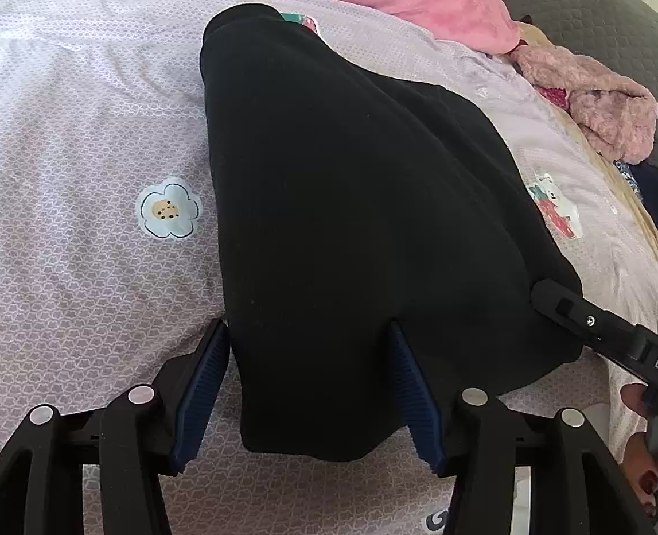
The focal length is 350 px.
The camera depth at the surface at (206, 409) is 88 millimetres.
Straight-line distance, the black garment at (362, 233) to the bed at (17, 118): 209 millimetres.
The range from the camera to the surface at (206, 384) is 91 millimetres.
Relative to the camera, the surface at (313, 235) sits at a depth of 113 millimetres.
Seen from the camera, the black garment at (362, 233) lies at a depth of 117 millimetres.
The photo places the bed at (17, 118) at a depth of 133 millimetres.
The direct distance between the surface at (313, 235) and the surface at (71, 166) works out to 138 millimetres.
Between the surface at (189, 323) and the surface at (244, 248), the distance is 46 millimetres.
